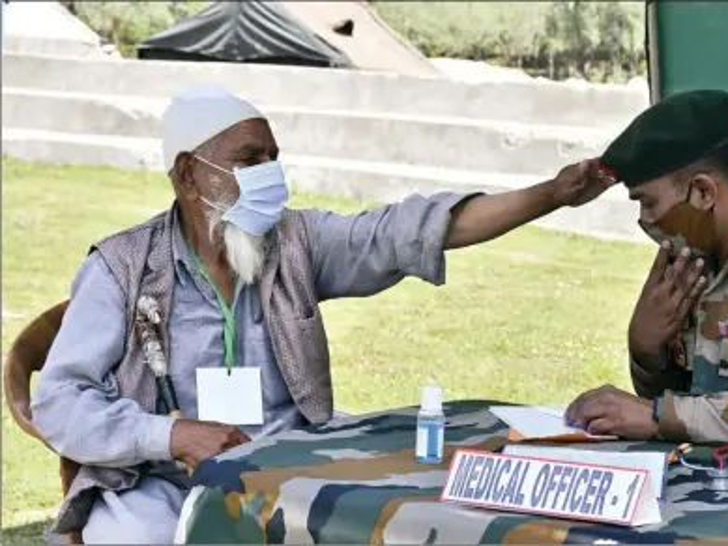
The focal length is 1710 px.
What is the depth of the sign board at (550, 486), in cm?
263.9
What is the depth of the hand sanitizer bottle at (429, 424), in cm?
310.7
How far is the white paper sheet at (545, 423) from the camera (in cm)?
337.2
